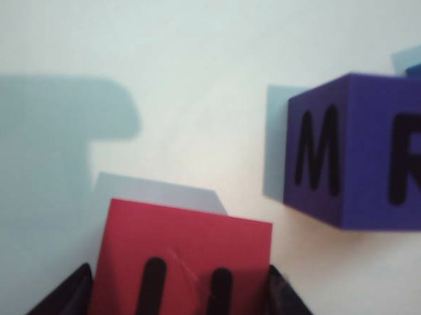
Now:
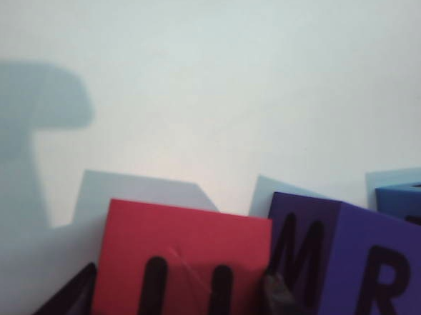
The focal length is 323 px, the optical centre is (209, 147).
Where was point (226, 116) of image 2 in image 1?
[217, 29]
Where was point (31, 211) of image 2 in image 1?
[50, 166]
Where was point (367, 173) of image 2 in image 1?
[392, 54]
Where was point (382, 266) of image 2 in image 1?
[412, 135]
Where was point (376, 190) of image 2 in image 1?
[406, 71]
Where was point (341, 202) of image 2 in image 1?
[350, 74]
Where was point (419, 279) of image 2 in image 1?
out of view
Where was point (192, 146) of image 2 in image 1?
[188, 70]
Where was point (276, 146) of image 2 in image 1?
[279, 48]
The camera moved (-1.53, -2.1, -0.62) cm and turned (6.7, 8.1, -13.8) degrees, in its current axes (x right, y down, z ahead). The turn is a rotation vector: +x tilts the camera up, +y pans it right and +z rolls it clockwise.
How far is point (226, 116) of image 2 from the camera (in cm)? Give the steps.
Match in image 1: (217, 29)
Lens distortion: small
Without the rotation = (217, 29) rotated by (-6.7, -8.1, 13.8) degrees = (195, 70)
Shift in y = 70 − 116 = -46 px
Pixels from centre = 70 − 147 = -77 px
Depth = (focal length × move down − pixels from centre × move ahead) / shift = (323 × (-2.1) − (-77) × (-0.62)) / (-46) = (-678.3 − 47.74) / (-46) = -726.04 / (-46) = 15.8 cm
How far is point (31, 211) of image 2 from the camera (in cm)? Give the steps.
Match in image 1: (50, 166)
Lens distortion: small
Without the rotation = (50, 166) rotated by (-6.7, -8.1, 13.8) degrees = (-17, 159)
Shift in y = 159 − 211 = -52 px
Pixels from centre = 159 − 147 = 12 px
Depth = (focal length × move down − pixels from centre × move ahead) / shift = (323 × (-2.1) − 12 × (-0.62)) / (-52) = (-678.3 − (-7.44)) / (-52) = -670.86 / (-52) = 12.9 cm
